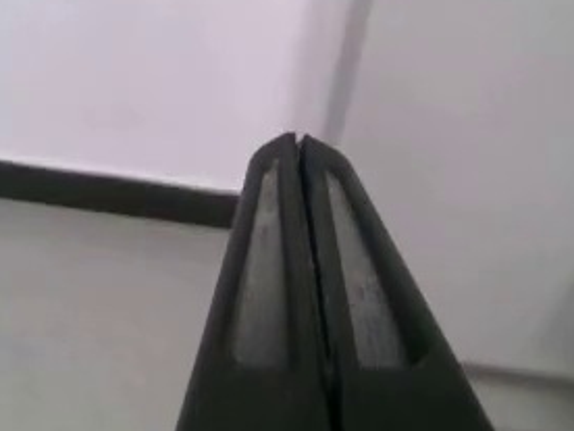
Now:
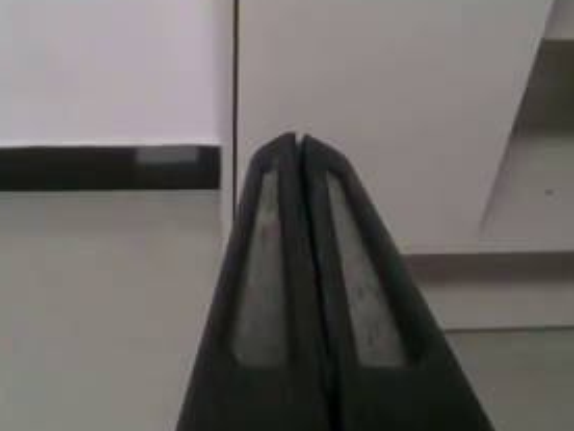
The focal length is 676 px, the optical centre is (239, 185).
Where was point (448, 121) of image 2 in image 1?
[513, 266]
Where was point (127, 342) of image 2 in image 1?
[172, 385]
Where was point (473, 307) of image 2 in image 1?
[504, 405]
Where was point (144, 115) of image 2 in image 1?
[218, 163]
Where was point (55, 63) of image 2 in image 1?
[141, 107]
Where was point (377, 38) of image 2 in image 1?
[459, 192]
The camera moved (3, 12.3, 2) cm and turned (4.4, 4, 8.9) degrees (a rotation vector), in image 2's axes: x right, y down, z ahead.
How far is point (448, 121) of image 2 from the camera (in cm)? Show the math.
Match in image 1: (513, 266)
Lens distortion: small
Corrected for the turn = (513, 266) rotated by (-4.4, -4, -8.9) degrees = (475, 277)
Shift in y = 277 - 121 = 156 px
Pixels from centre = 277 - 185 = 92 px
Depth = (focal length · move down - pixels from centre · move ahead) / shift = (676 · 12.3 - 92 · 2) / 156 = (8314.8 - 184) / 156 = 8130.8 / 156 = 52.1 cm
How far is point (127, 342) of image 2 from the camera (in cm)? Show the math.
Match in image 1: (172, 385)
Lens distortion: small
Corrected for the turn = (172, 385) rotated by (-4.4, -4, -8.9) degrees = (159, 457)
Shift in y = 457 - 342 = 115 px
Pixels from centre = 457 - 185 = 272 px
Depth = (focal length · move down - pixels from centre · move ahead) / shift = (676 · 12.3 - 272 · 2) / 115 = (8314.8 - 544) / 115 = 7770.8 / 115 = 67.6 cm
